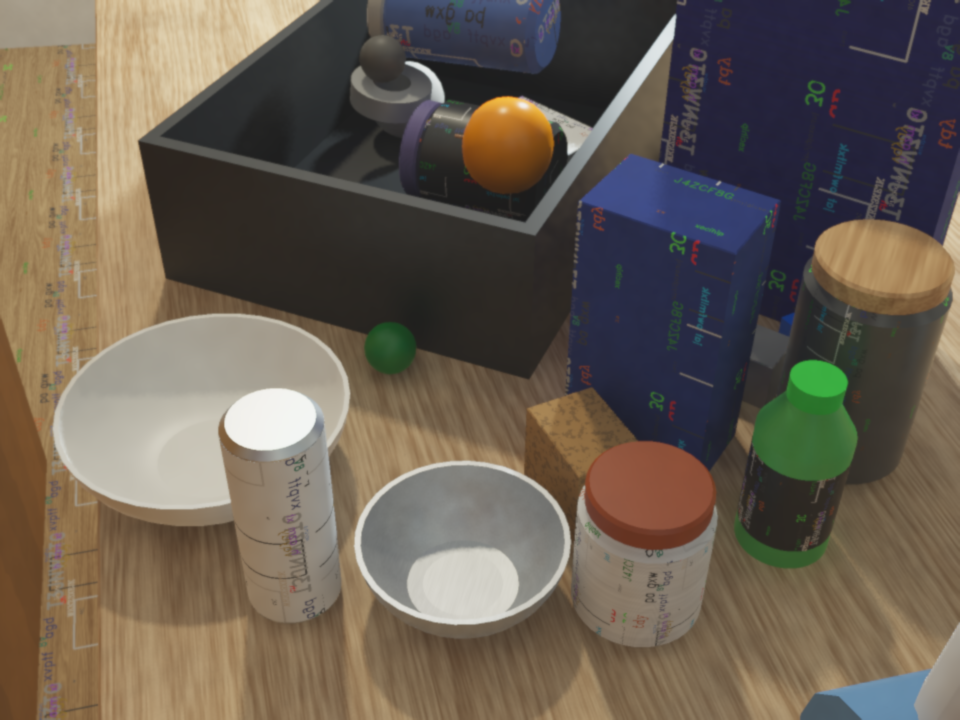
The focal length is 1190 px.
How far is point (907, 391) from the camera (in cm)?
69.7
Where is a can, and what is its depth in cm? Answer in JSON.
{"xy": [282, 503], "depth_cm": 59.8}
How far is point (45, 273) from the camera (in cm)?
239.2
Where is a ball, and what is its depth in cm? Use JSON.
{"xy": [390, 348], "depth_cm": 80.4}
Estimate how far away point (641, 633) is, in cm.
63.8
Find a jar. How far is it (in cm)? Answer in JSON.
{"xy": [874, 329], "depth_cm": 66.3}
